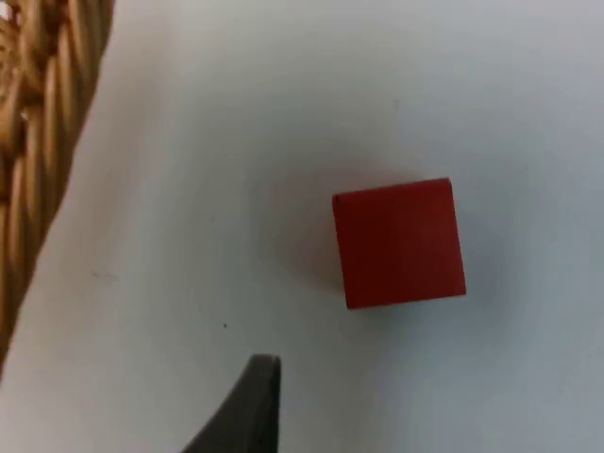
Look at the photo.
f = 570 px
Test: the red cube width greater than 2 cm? yes
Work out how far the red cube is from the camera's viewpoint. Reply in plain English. About 22.5 cm from the camera.
